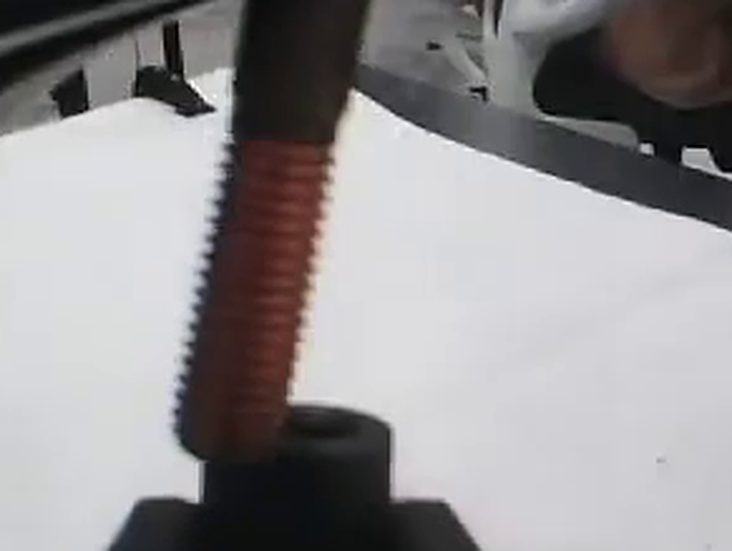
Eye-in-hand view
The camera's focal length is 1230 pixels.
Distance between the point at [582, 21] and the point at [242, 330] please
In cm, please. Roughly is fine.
166 centimetres
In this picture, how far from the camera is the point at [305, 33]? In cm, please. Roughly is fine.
9 centimetres
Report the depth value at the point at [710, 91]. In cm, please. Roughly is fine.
169 centimetres
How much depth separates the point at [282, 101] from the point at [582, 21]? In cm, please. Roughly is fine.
160 centimetres
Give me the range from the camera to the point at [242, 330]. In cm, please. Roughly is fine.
10 centimetres
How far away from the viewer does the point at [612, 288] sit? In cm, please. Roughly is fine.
58 centimetres
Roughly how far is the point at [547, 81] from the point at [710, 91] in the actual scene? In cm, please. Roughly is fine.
23 centimetres
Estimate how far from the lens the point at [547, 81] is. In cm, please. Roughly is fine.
180 centimetres
